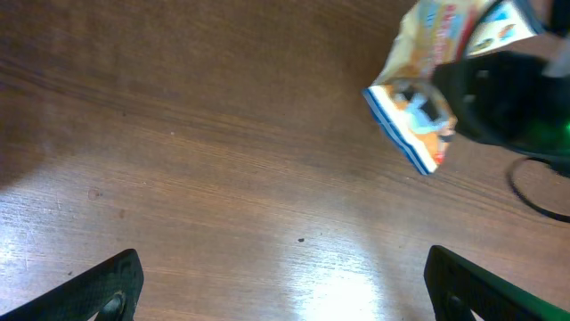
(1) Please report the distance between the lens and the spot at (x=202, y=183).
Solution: 0.335 m
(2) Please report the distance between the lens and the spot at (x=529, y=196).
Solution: 0.445 m
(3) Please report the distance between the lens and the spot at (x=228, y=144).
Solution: 0.333 m
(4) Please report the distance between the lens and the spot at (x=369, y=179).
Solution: 0.380 m
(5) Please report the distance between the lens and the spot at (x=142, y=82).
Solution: 0.301 m
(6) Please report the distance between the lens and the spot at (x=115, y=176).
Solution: 0.314 m
